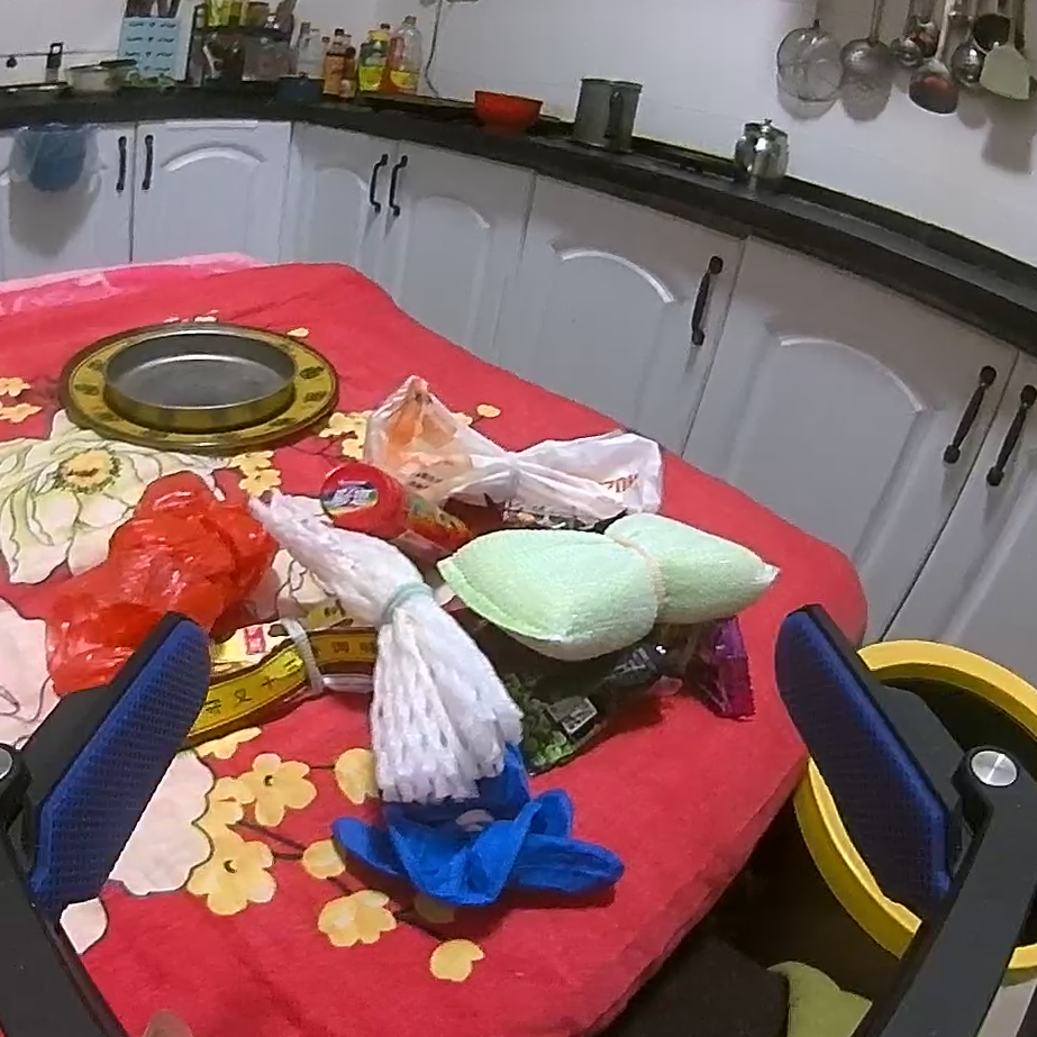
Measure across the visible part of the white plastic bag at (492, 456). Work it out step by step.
Actual size ≈ 15.9 cm
Endpoints: (367, 424), (660, 500)
Size in pixels = √((660 − 367)² + (500 − 424)²) = 303 px
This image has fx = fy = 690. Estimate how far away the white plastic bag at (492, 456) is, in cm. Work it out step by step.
Distance from the camera = focal length × actual size ÷ size in pixels = 690 × 15.9 ÷ 303 = 36.2 cm
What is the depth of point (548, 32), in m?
1.633
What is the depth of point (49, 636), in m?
0.196
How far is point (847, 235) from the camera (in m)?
0.732
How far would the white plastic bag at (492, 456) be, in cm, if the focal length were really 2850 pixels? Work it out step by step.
Distance from the camera = focal length × actual size ÷ size in pixels = 2850 × 15.9 ÷ 303 = 149.6 cm
